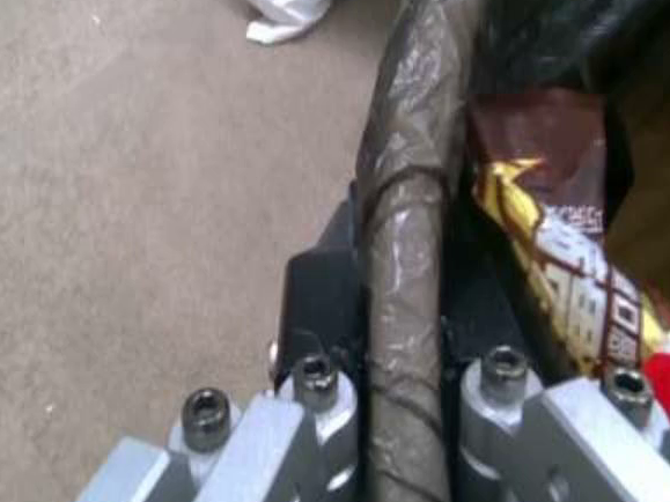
In the comparison between the surface at (66, 103) and the surface at (147, 418), the closer to the camera is the surface at (147, 418).
Of the surface at (429, 95) and the surface at (249, 165), nearest the camera position is the surface at (429, 95).
The surface at (64, 447) and the surface at (146, 263) are 175 mm apart.
From the viewpoint of this photo, the surface at (64, 447) is 537 mm away.
